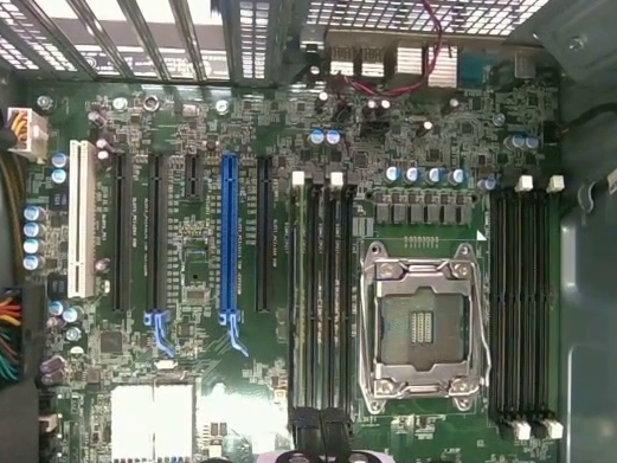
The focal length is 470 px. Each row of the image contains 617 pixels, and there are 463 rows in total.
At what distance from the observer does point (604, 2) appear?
0.674 ft

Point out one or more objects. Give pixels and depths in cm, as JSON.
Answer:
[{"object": "green motherboard", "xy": [192, 268], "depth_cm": 27.1}, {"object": "CPU socket", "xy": [418, 316], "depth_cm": 28.3}]

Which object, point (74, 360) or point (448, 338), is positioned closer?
point (74, 360)

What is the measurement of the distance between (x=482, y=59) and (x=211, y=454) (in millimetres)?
283

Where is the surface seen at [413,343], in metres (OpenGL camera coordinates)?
(0.064, -0.068, -0.281)

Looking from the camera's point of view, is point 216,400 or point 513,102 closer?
point 216,400

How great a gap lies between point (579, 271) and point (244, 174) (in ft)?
0.697

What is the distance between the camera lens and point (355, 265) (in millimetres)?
281

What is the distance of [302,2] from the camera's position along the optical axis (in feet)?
0.742

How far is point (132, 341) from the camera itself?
10.41 inches

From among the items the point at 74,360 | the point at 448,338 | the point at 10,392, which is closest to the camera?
the point at 10,392

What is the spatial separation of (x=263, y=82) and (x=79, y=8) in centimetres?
10.6

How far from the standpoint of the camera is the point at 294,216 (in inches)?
10.94

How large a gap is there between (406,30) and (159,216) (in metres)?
0.171

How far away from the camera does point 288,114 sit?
11.12 inches

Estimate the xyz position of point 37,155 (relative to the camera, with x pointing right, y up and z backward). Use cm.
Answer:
(-14.9, 4.2, -25.3)

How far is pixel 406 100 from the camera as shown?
29.1 cm

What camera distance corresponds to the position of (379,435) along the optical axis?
279 mm
